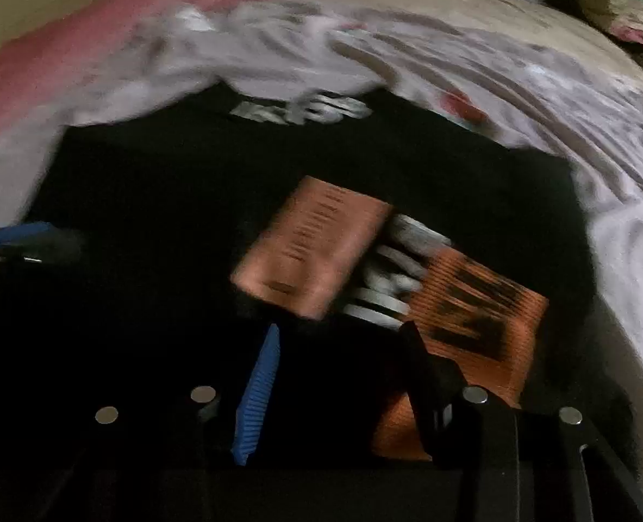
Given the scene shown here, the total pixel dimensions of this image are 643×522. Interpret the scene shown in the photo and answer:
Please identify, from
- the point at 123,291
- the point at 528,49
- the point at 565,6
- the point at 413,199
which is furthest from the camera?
the point at 565,6

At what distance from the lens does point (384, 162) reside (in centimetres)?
18.2

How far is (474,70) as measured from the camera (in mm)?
285

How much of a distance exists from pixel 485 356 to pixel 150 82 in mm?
364

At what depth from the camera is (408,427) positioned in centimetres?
9.6

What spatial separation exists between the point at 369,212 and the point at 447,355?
0.074m

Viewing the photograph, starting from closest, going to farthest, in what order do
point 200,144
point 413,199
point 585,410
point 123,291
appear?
point 585,410
point 123,291
point 413,199
point 200,144

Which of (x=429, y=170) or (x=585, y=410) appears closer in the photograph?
(x=585, y=410)

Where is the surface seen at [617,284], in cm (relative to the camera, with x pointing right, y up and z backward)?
(17.4, -1.6, -13.9)

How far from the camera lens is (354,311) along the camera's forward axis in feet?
0.410

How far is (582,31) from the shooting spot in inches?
27.31

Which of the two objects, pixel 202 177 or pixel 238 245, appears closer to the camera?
pixel 238 245

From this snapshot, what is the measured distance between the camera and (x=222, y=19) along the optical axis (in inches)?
18.81

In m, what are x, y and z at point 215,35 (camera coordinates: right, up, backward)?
(-0.146, 0.298, -0.354)

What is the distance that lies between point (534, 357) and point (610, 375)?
0.046 metres

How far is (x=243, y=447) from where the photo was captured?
66 millimetres

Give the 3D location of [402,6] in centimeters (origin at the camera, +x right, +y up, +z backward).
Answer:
(17.5, 57.0, -57.3)

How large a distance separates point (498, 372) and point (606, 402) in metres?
0.063

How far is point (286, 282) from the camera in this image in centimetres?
13.5

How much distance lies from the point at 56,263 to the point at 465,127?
290 millimetres

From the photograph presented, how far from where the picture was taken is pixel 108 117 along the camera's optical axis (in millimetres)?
250

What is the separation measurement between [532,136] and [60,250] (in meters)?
0.353

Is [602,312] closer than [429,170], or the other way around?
[602,312]
